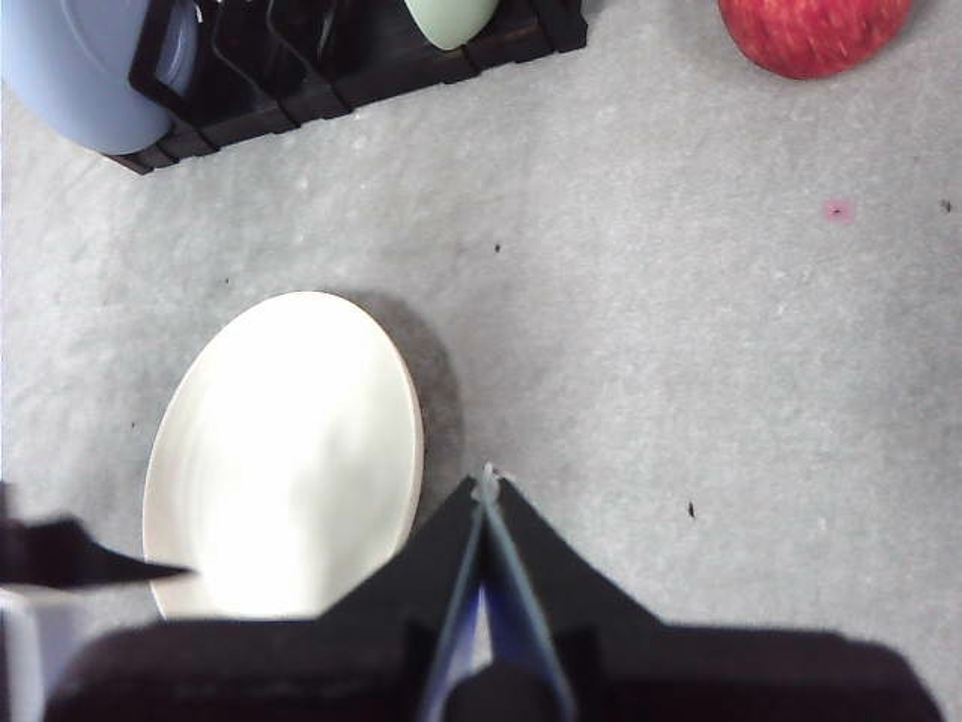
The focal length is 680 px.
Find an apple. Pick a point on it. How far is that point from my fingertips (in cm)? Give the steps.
Where the fingertips would meet: pixel (498, 521), depth ≈ 12.3 cm
Apple: pixel (813, 30), depth ≈ 25.4 cm
Forward = object depth - fingertip depth = 25.4 - 12.3 = 13.1 cm
Right of the fingertips ≈ 11.9 cm
Down from the fingertips ≈ -15.2 cm
Straight-line distance = √(forward² + right² + down²) = √(13.1² + 11.9² + (-15.2)²) = 23.3 cm
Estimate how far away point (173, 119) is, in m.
0.502
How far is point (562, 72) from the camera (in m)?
0.367
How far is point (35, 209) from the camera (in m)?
0.660
